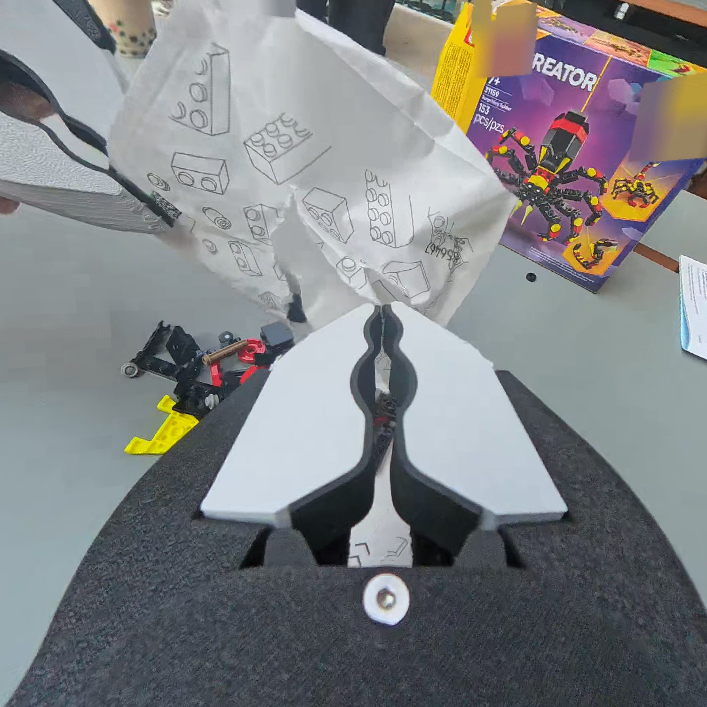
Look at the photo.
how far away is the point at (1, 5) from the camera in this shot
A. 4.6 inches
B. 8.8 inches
A. 4.6 inches

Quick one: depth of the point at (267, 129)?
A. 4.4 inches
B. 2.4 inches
A. 4.4 inches

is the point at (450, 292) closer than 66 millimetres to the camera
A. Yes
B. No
B. No

